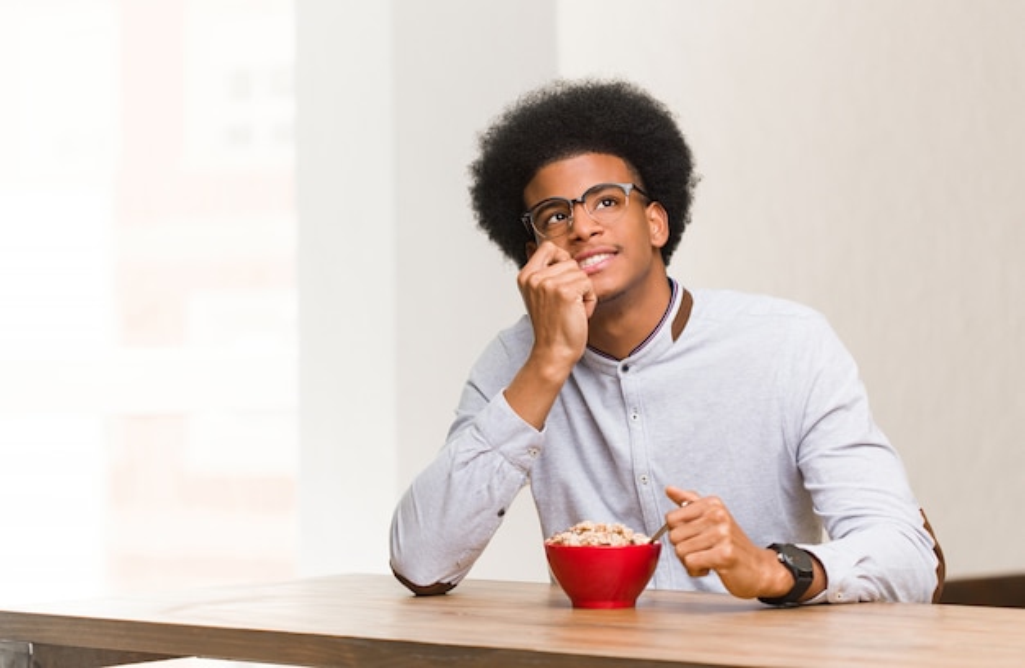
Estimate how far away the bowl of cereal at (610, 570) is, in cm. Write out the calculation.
Opposite edges: (544, 550), (661, 550)
True span ≈ 12.4 cm
Apparent span = 661 − 544 = 117 px
Focal length ≈ 2450 px
Depth = focal length × true span / apparent span = 2450 × 12.4 / 117 = 259.7 cm
